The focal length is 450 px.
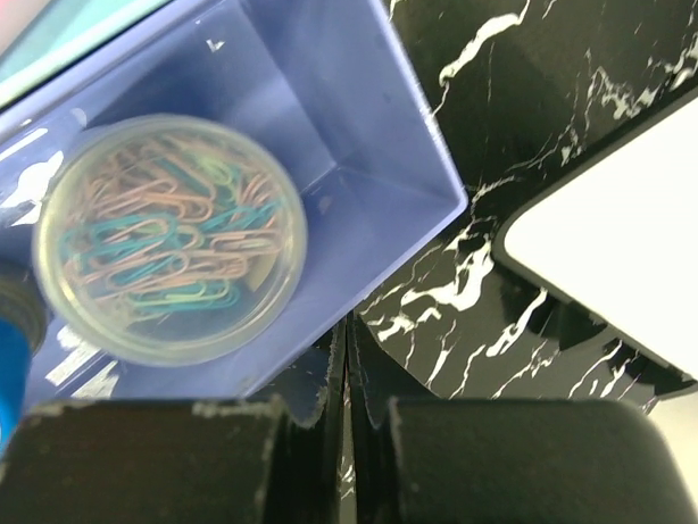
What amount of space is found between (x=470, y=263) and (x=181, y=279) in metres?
0.15

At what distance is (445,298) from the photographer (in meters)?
0.22

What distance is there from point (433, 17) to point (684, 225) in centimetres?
13.9

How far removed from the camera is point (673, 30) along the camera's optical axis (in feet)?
0.81

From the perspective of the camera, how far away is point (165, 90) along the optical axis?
5.74 inches

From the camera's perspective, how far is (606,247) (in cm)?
19.8

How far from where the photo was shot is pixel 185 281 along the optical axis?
0.378 ft

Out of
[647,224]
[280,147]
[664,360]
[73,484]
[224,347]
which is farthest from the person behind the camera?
[664,360]

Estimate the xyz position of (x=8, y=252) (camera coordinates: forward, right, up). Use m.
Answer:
(0.134, -0.104, 0.003)

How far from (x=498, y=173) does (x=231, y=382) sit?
0.523 feet

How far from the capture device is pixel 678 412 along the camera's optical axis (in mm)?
400

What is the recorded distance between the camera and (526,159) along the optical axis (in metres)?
0.22

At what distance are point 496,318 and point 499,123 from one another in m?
0.10

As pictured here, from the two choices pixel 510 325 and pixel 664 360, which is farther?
pixel 664 360

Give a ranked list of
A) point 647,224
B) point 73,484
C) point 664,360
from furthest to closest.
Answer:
point 664,360 → point 647,224 → point 73,484

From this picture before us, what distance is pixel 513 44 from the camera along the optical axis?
0.20 metres

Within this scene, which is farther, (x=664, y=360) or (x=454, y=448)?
(x=664, y=360)

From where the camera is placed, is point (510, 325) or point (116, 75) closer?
point (116, 75)

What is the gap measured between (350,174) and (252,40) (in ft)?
0.19

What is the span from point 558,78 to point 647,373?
257 millimetres

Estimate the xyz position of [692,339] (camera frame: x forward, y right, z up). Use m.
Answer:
(0.275, 0.216, -0.049)

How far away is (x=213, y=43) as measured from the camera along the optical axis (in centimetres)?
15.1

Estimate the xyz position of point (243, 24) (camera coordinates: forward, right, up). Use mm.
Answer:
(153, -36, 82)
